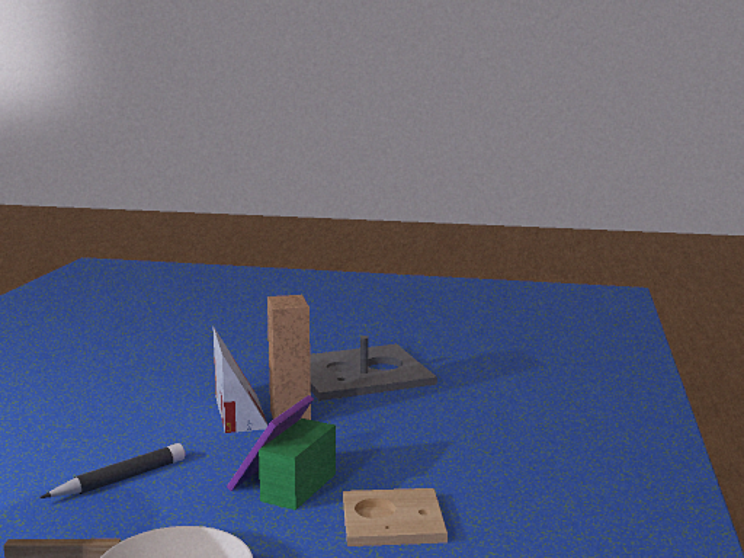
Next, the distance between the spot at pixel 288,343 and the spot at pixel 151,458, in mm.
156 millimeters

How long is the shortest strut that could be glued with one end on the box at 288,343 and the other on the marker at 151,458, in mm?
98 millimeters

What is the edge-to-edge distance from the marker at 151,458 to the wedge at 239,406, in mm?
58 millimeters

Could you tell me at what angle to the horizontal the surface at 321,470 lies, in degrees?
90 degrees

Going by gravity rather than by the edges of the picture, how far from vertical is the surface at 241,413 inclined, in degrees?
0 degrees

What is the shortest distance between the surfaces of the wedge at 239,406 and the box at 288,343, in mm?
6 millimeters

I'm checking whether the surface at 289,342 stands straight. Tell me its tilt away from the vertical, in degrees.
0 degrees

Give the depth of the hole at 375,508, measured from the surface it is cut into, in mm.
7 millimeters

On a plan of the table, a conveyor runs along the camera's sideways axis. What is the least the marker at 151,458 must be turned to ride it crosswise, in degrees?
48 degrees

